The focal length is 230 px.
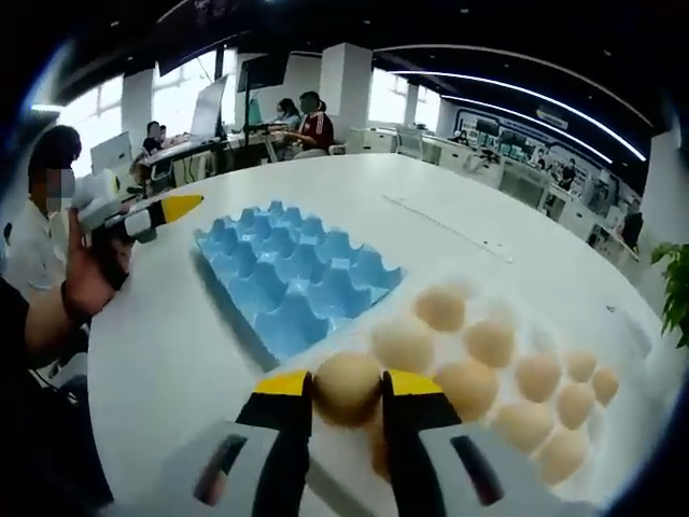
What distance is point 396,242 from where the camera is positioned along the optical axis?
32.5 cm

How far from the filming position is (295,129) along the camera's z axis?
7.046 feet

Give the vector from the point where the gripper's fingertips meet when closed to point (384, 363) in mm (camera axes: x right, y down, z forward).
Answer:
(12, 6, 7)

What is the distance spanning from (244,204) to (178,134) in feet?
14.042

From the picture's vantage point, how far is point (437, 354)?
140 mm

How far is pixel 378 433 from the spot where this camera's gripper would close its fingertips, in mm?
46

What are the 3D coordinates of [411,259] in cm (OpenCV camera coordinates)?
(8.5, -1.1, 29.4)

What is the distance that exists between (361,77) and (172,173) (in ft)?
12.241

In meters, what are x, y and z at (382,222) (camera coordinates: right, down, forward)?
(0.059, -0.076, 0.377)

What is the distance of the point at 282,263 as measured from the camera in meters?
0.209

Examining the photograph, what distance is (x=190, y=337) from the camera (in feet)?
0.547

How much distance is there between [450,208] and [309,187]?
0.330 meters

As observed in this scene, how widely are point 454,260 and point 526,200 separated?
1.714 meters

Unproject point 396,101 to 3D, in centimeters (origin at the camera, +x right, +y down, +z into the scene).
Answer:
(128.2, -434.5, 470.8)

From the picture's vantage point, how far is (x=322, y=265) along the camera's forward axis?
0.220m

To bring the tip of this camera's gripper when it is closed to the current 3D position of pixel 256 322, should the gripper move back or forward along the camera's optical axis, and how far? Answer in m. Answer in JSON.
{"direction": "forward", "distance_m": 0.026}

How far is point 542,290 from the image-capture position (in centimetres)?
25.7

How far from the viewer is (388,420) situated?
7.7 cm

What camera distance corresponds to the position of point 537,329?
0.522ft

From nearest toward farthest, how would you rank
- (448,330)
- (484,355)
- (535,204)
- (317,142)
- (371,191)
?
(484,355) < (448,330) < (371,191) < (535,204) < (317,142)

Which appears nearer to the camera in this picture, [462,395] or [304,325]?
[462,395]

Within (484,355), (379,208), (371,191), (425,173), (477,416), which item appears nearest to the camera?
(477,416)

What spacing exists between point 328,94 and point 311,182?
4.221 meters

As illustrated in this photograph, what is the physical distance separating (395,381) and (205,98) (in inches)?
41.19

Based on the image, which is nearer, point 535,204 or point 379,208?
point 379,208

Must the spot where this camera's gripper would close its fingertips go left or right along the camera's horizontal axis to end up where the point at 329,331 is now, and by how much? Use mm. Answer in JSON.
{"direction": "left", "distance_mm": 24}

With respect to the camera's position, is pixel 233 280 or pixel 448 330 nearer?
pixel 448 330
